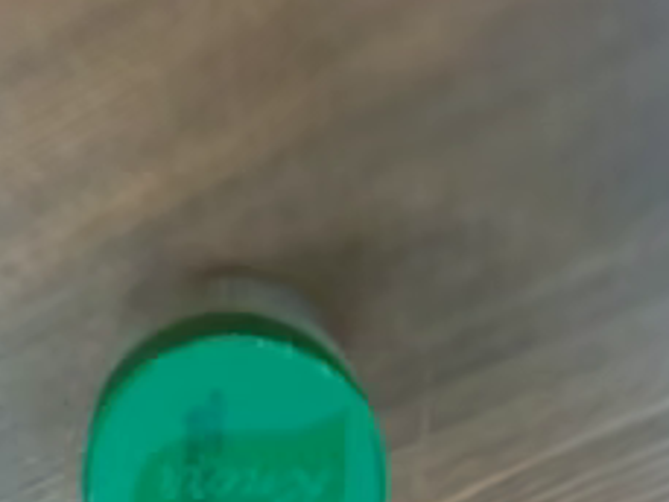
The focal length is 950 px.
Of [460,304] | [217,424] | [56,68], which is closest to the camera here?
[217,424]

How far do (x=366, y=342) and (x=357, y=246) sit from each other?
0.03 m

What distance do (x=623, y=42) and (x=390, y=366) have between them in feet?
0.36

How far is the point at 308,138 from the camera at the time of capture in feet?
0.91

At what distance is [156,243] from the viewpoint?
27.4 centimetres

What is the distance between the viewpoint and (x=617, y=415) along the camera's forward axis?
0.984ft

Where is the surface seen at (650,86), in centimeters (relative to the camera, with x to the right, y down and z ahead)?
(8.5, -4.5, 28.8)

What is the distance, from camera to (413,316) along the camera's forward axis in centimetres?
28.7

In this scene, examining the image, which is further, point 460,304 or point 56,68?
point 460,304

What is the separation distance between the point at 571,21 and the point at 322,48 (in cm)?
6.8

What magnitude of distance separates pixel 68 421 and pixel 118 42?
0.11 m

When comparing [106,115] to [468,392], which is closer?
[106,115]

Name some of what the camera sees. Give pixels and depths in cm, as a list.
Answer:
- green-lidded jar [238, 468]: 19.4 cm

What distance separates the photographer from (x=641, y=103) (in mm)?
289

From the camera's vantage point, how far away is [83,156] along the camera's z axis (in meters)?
0.27

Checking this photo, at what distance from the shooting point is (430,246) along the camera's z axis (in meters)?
0.28

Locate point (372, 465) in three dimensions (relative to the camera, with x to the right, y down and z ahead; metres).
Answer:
(0.007, 0.044, 0.195)

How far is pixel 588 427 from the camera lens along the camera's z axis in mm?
299
